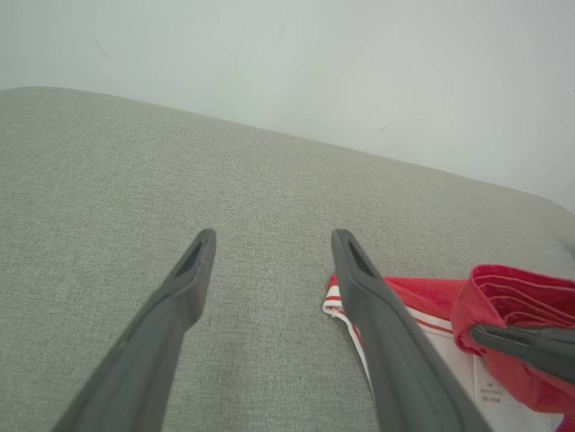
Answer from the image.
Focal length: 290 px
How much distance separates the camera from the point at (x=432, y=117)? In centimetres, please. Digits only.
63.0

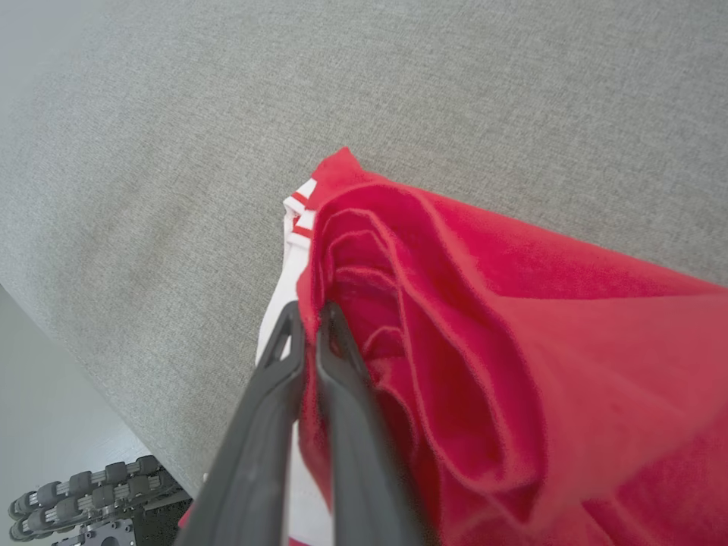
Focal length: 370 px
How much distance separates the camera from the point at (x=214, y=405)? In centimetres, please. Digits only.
17.2

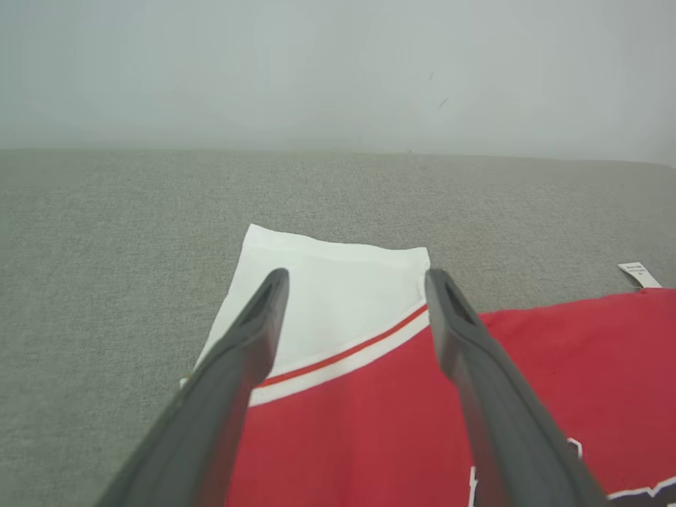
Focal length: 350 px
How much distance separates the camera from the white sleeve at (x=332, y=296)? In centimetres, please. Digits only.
22.0

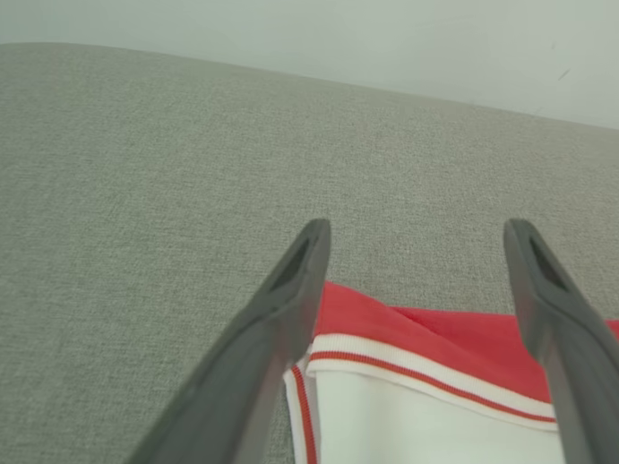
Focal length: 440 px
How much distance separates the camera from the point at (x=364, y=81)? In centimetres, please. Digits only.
57.0

